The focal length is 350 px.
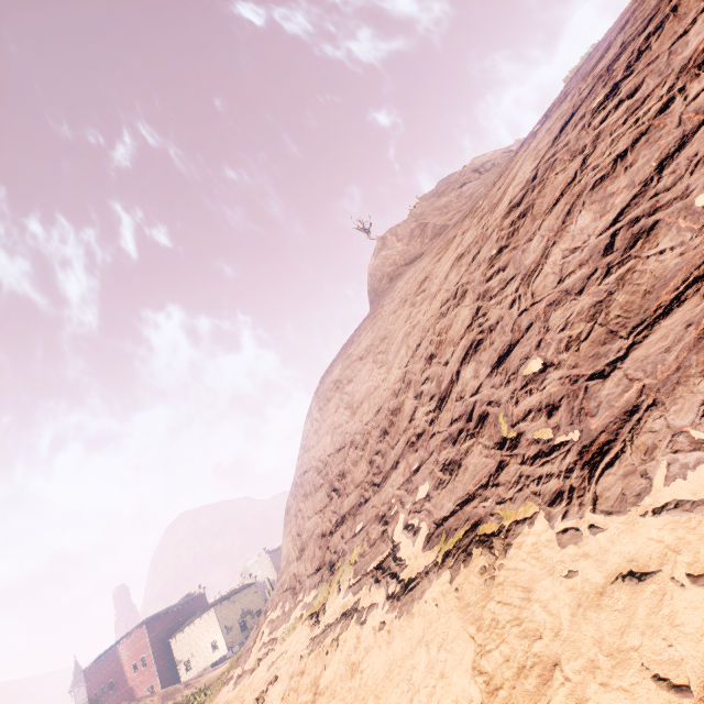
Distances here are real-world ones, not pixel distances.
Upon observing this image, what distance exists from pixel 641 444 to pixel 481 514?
212cm

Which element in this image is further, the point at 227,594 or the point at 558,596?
the point at 227,594

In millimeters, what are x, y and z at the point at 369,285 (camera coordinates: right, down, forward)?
(1462, -5707, 30188)

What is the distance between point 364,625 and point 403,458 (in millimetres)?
3941

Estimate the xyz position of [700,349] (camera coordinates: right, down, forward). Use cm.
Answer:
(242, -2, 245)

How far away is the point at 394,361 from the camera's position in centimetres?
1230

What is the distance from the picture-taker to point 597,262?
169 inches

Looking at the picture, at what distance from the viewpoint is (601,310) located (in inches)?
150

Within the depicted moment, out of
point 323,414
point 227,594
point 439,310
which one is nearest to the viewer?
point 439,310

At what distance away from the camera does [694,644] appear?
142 cm

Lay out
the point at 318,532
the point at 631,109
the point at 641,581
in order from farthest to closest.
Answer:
the point at 318,532 → the point at 631,109 → the point at 641,581

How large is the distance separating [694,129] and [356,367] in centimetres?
1338

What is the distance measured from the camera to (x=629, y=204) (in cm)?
422

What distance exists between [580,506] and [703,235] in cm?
250

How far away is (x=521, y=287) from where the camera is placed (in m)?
5.97

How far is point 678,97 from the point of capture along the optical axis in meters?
4.22

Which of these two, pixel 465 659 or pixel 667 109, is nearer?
pixel 465 659

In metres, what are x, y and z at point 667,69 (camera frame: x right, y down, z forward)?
(4.16, -3.73, 4.65)

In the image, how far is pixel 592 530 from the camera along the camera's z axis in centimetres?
245

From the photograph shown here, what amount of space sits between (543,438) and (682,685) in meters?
2.48

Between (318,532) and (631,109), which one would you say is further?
(318,532)

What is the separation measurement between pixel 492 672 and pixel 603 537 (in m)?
1.13

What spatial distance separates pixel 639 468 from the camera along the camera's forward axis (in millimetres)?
2377
